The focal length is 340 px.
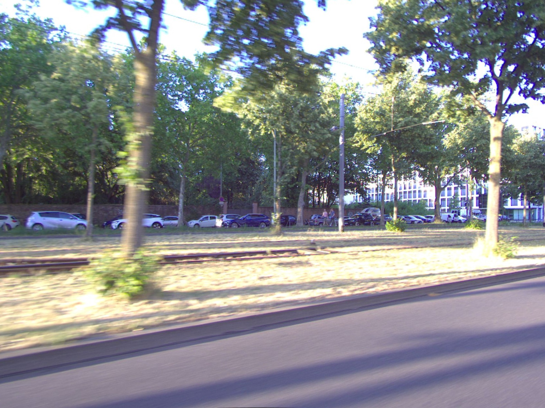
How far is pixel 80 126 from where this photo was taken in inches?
939

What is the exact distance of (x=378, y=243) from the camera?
13032mm

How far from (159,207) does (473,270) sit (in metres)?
36.9

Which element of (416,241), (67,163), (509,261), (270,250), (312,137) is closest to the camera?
(509,261)

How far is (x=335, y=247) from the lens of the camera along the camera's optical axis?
12.1 metres

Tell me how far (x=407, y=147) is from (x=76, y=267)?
2330 cm

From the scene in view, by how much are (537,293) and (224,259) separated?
646 cm

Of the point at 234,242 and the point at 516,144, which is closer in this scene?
the point at 234,242

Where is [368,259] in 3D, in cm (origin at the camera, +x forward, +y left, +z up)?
(911, -257, -144)

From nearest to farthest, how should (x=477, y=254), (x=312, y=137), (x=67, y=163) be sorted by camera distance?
(x=477, y=254) → (x=312, y=137) → (x=67, y=163)

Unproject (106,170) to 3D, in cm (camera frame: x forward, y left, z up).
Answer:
(4277, 2152, 421)

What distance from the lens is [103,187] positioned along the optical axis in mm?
39396

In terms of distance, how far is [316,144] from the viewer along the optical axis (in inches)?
788

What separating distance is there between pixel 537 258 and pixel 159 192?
3867 centimetres

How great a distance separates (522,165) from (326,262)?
3598 centimetres

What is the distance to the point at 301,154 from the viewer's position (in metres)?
19.7

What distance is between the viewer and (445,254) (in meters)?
10.3

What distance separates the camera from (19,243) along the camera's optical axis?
38.1 ft

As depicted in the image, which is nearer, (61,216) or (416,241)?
(416,241)

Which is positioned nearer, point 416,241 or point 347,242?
point 347,242

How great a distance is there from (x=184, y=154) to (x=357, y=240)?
2010cm

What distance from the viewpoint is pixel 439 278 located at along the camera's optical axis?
6.40 m

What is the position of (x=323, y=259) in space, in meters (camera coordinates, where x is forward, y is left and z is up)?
(8.98, -1.34, -1.42)
